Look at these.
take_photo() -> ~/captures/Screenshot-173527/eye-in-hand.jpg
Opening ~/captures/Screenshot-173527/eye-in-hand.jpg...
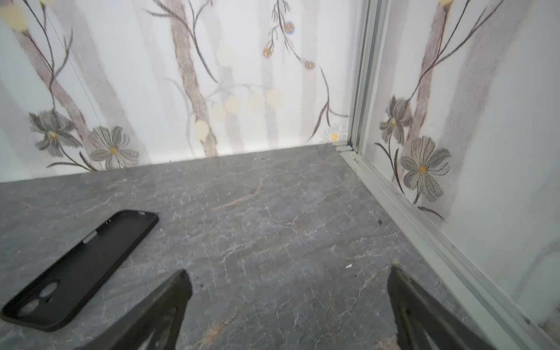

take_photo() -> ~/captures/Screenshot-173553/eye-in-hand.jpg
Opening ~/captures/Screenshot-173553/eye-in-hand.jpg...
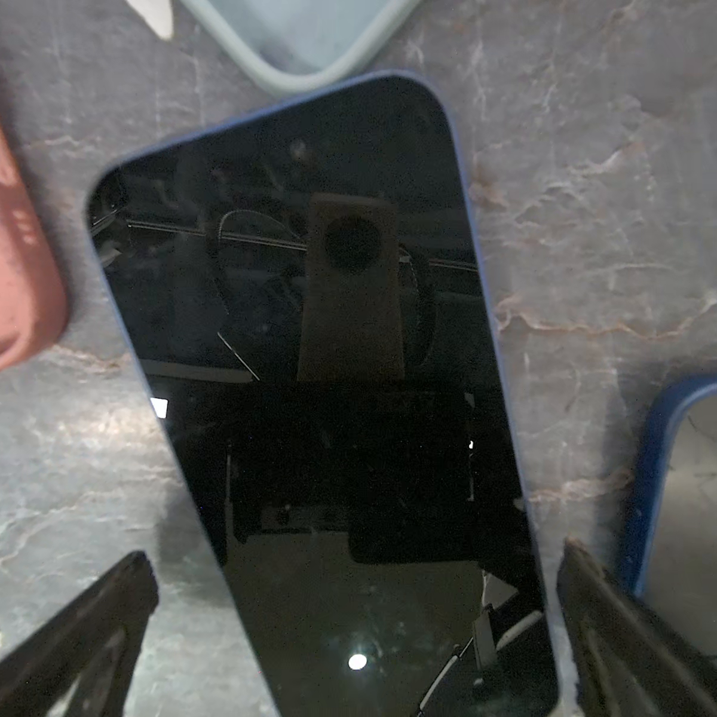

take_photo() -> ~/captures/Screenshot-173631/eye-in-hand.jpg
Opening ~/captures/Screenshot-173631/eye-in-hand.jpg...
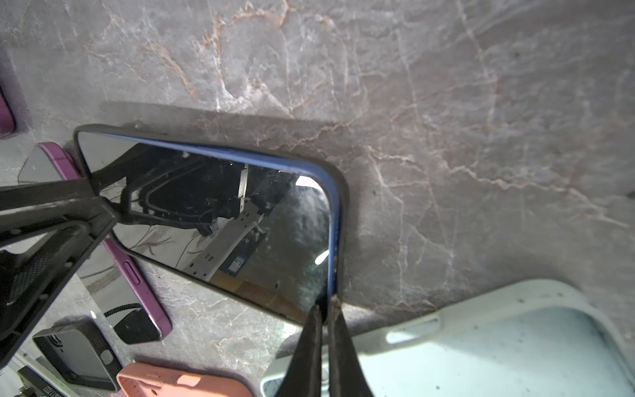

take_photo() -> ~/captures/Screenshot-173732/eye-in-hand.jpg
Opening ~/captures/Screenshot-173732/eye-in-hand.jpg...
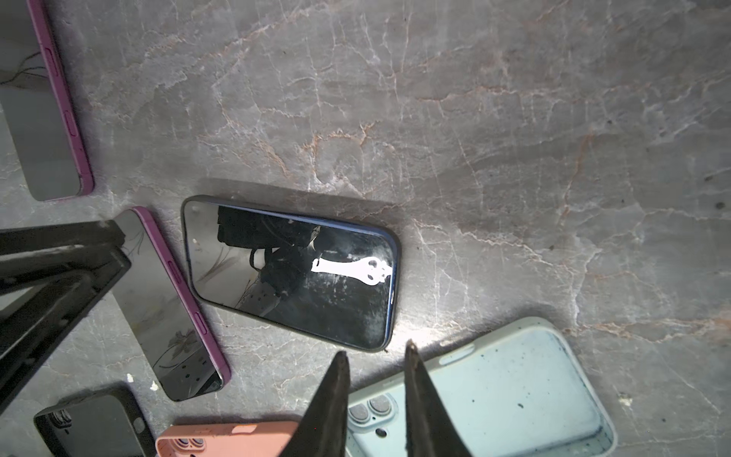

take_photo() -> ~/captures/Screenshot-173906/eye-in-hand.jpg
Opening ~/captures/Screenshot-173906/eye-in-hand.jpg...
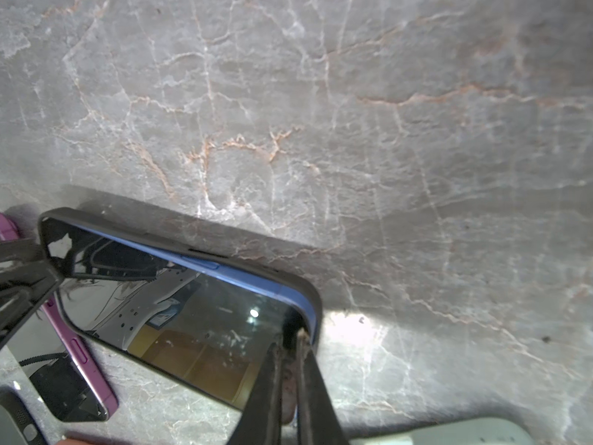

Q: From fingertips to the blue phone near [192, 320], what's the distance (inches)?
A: About 2.1 in.
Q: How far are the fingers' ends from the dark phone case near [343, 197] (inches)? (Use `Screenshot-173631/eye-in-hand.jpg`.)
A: About 1.9 in.
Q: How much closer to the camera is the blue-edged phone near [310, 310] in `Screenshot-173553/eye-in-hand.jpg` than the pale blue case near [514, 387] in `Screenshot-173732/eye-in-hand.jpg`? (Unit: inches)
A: 2.4 in.
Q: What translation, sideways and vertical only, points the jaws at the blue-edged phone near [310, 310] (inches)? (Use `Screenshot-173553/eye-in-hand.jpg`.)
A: Left 0.3 in / up 2.2 in.
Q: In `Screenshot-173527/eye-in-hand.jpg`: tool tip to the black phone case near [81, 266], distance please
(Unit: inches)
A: About 12.2 in.
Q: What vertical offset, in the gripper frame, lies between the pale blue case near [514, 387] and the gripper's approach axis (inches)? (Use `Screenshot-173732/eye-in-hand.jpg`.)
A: Down 2.3 in.
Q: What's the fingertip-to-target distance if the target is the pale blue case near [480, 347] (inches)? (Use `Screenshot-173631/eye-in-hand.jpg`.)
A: About 2.3 in.
